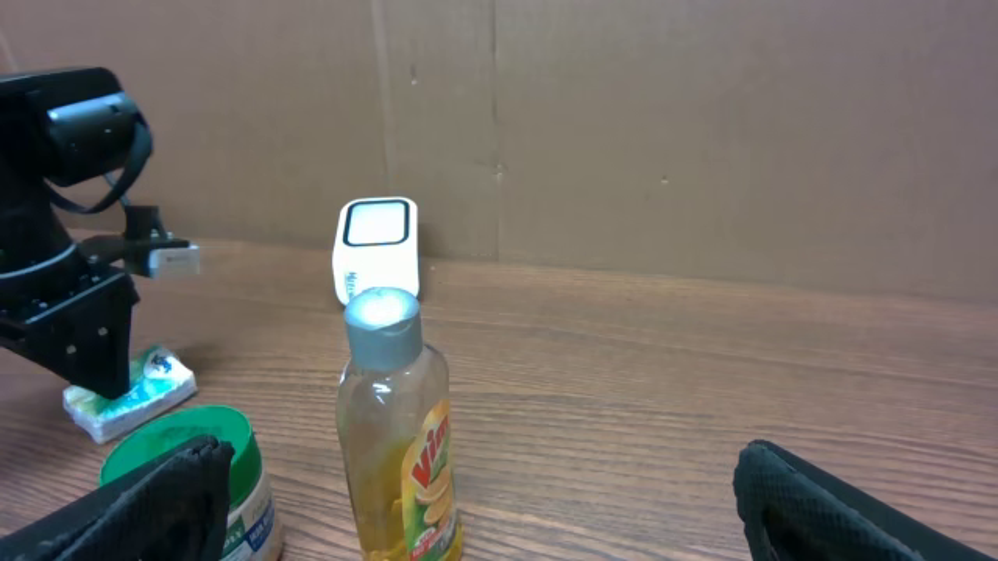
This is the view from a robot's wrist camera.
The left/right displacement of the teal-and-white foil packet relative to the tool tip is 279 millimeters left.
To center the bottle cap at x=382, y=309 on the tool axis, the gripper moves 46 millimeters left and 26 millimeters down.
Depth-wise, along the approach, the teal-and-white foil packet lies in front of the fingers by 213 millimeters.
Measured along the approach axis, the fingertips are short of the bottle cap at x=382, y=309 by 110 millimeters.
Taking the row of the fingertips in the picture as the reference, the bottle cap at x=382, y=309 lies above it.
